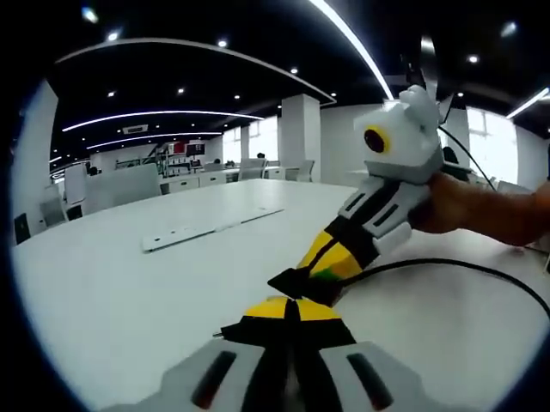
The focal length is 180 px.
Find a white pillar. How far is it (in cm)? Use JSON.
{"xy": [301, 119], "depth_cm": 399.5}
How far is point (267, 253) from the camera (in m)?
0.22
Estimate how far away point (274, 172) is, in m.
3.05
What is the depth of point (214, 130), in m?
5.49
